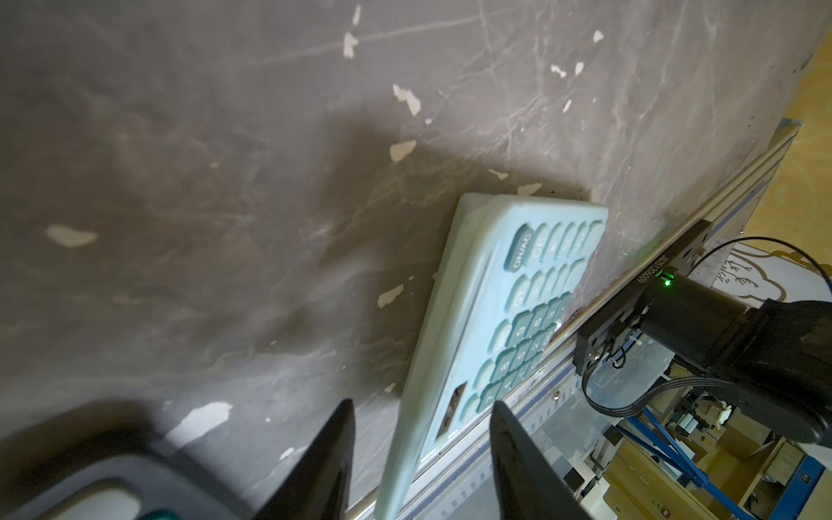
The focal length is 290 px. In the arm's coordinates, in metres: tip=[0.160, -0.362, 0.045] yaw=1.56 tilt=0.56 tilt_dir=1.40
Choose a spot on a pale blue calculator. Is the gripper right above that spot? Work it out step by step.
Pale blue calculator: at (521, 244)
Going straight down, the gripper lands at: (369, 335)
Gap right in the picture: about 0.052 m
Gap up in the picture: about 0.041 m
Picture right, in the arm's axes = (cos(yaw), sin(yaw)) = (cos(1.56), sin(1.56)) = (0.011, 1.000)
Picture up, in the arm's axes = (-sin(yaw), cos(yaw)) = (-1.000, 0.011)
Move = gap right * picture right + gap up * picture up = 0.052 * (0.011, 1.000) + 0.041 * (-1.000, 0.011) = (-0.040, 0.052) m
New position = tip + move = (0.160, -0.362) + (-0.040, 0.052) = (0.120, -0.310) m
Distance to move = sqrt((-0.040)^2 + 0.052^2) = 0.066 m
Lined up (within 0.02 m)? 0.066 >= 0.02, so no
